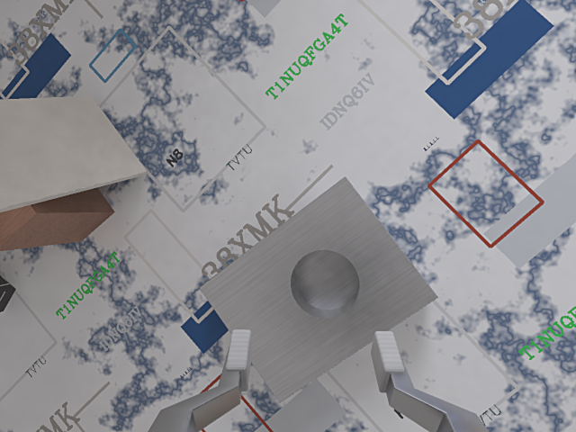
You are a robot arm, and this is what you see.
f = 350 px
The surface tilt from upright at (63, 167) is 29 deg.
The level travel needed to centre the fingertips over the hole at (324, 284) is 0.1 in.
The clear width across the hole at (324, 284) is 1.8 in.
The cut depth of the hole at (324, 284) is 0.8 in.
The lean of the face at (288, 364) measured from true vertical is 90 deg.
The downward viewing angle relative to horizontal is 80 deg.
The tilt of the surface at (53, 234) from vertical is 0 deg.
